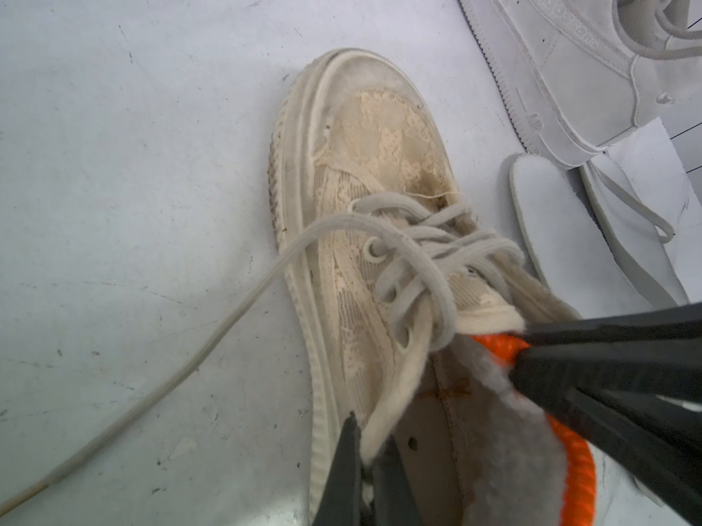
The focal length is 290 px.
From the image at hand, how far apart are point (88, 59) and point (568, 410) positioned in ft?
0.74

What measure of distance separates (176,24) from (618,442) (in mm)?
245

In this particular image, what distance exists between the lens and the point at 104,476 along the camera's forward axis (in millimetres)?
104

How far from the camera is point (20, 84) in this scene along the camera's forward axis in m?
0.12

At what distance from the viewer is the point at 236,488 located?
0.388ft

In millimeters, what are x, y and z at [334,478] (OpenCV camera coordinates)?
(-3, 45, 66)

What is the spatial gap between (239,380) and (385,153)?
0.393ft

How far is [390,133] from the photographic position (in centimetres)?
15.2

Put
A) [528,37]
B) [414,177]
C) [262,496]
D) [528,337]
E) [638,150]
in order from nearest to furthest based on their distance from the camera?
[528,337]
[262,496]
[414,177]
[528,37]
[638,150]

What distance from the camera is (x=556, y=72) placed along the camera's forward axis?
0.23 meters

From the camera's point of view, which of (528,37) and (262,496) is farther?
(528,37)

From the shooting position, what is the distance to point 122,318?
0.384 feet

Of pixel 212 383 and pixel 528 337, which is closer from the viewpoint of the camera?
pixel 528 337

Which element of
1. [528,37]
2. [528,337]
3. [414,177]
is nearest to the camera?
[528,337]

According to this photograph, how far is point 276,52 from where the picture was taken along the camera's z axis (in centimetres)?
17.7

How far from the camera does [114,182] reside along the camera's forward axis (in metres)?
0.13

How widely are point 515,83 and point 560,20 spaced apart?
0.05m

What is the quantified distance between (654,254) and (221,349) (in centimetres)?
40.8

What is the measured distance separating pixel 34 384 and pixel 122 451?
36 millimetres

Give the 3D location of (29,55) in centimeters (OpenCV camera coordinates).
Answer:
(-13.3, -8.0, 12.6)

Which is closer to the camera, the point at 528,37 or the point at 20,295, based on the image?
the point at 20,295

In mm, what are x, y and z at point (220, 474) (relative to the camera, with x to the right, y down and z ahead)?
(-51, 78, 117)

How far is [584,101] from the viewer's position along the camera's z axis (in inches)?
8.87
